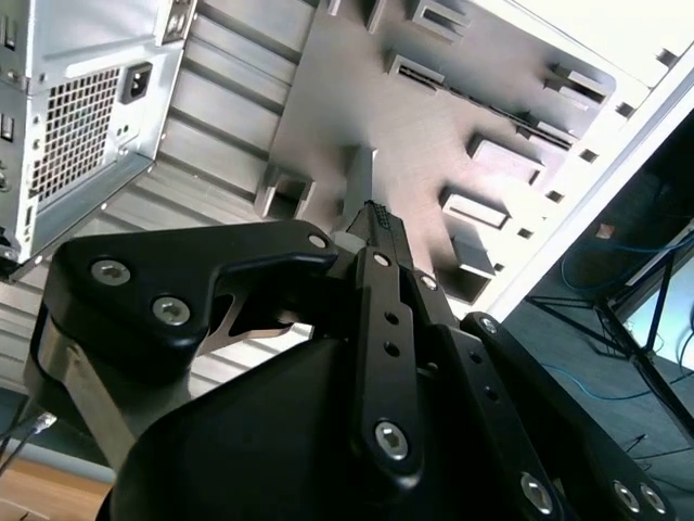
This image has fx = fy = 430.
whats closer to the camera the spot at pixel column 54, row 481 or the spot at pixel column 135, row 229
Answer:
The spot at pixel column 135, row 229.
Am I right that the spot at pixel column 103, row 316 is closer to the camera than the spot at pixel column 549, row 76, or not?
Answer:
Yes.
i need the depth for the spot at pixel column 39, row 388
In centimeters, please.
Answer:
Approx. 9 centimeters.
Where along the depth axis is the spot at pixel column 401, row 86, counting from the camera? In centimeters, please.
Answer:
Approx. 31 centimeters.
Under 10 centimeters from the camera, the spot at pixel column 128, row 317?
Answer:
Yes.
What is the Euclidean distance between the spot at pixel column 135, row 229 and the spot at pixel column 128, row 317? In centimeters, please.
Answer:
Approx. 36 centimeters.
